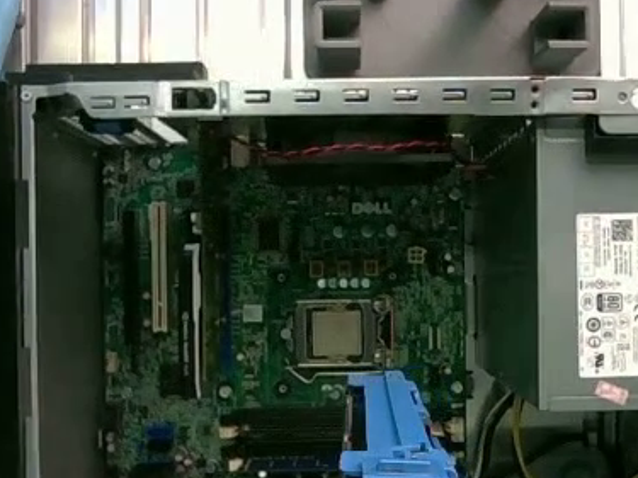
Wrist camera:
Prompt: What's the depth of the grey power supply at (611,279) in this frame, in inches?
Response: 12.3 in.

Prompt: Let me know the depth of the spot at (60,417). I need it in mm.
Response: 350 mm.

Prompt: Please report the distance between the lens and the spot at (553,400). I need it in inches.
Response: 12.2 in.

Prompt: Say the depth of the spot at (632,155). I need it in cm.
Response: 31.3 cm.

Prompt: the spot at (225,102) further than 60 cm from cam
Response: No.

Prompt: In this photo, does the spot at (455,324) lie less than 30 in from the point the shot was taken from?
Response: Yes.

